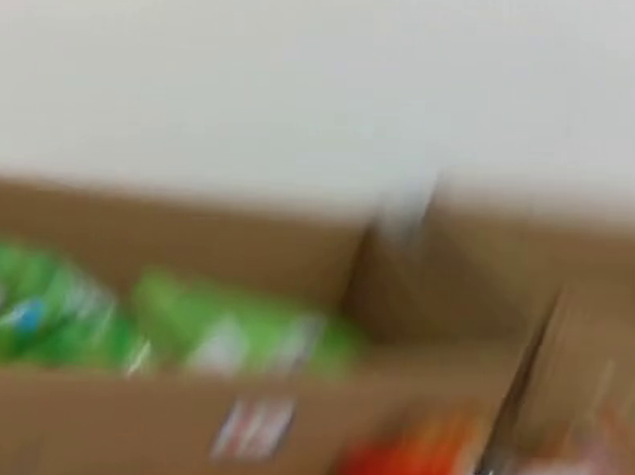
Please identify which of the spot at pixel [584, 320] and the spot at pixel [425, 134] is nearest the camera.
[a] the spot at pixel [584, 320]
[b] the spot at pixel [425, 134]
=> a
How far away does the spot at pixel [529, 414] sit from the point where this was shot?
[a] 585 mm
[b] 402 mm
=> a
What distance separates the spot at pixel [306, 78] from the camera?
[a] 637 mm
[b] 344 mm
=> a
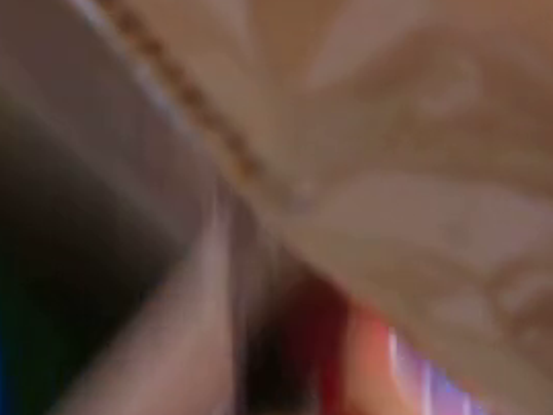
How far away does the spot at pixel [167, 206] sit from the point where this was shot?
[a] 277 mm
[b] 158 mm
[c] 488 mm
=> a
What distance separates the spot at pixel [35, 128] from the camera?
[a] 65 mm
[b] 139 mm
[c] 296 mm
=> c
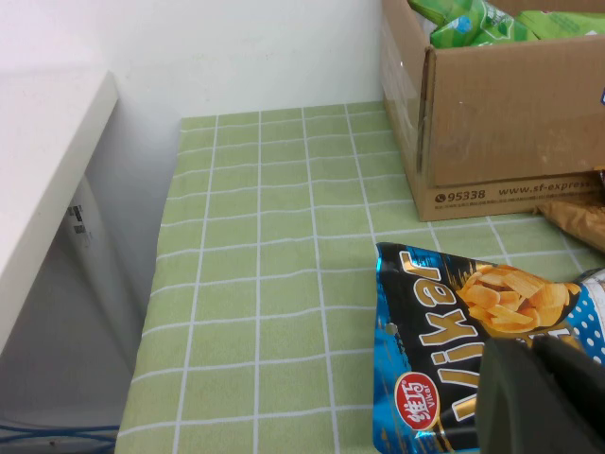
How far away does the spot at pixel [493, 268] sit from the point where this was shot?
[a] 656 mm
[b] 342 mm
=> b
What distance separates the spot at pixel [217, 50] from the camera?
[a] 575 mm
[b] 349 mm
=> a
